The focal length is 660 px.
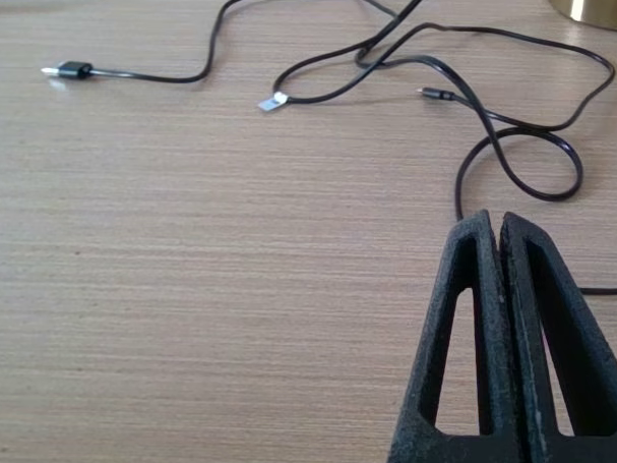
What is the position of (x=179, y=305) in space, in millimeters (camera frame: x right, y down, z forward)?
(-58, 35, 323)

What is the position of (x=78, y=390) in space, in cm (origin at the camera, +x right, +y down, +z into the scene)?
(-9.4, 6.7, 29.6)

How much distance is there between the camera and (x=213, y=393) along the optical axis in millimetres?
285

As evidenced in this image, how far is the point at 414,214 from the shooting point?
0.349 metres

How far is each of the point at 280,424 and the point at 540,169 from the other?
20.8 cm

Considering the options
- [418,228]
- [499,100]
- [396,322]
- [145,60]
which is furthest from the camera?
[145,60]

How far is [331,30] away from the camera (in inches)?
19.42

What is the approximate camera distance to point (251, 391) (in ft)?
0.931

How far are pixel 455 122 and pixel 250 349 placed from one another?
0.647ft

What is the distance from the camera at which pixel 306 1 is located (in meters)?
0.525

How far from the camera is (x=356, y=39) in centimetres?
48.2

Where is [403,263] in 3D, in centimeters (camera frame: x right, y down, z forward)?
(4.8, 1.6, 32.6)

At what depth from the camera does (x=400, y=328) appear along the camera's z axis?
0.297 metres

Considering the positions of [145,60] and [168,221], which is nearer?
[168,221]

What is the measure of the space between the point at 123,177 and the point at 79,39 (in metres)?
0.166

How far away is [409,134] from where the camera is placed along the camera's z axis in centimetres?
39.7

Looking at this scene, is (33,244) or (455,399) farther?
(33,244)

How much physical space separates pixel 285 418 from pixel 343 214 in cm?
12.3

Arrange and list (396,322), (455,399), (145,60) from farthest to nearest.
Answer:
1. (145,60)
2. (396,322)
3. (455,399)

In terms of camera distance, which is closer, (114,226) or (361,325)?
(361,325)

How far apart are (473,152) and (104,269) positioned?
20.6cm

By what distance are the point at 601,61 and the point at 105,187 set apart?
0.331 m

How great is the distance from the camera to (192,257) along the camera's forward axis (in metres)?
0.344
